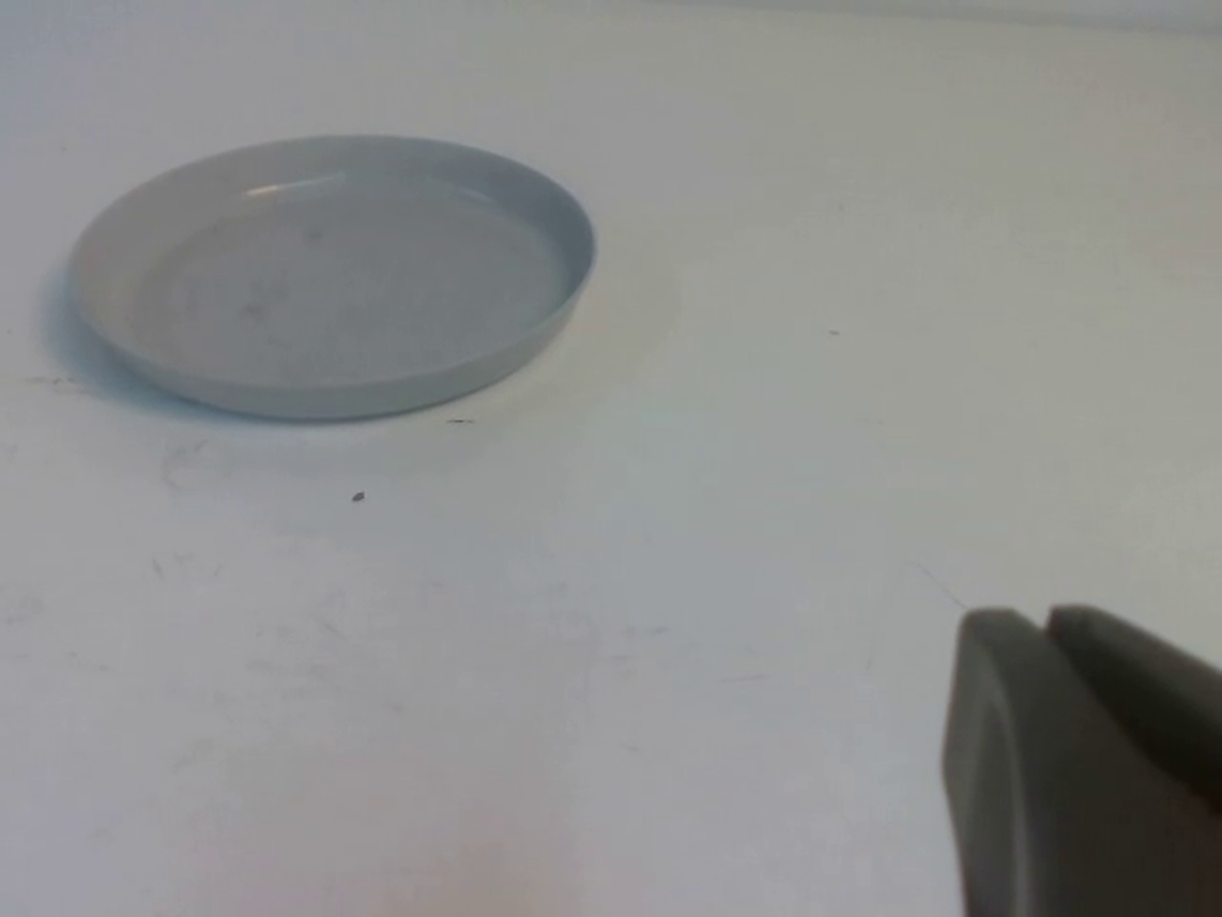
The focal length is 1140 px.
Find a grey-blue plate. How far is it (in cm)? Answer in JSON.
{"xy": [556, 258], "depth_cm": 39.8}
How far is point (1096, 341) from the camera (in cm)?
38.5
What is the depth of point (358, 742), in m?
0.253
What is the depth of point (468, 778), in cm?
24.7
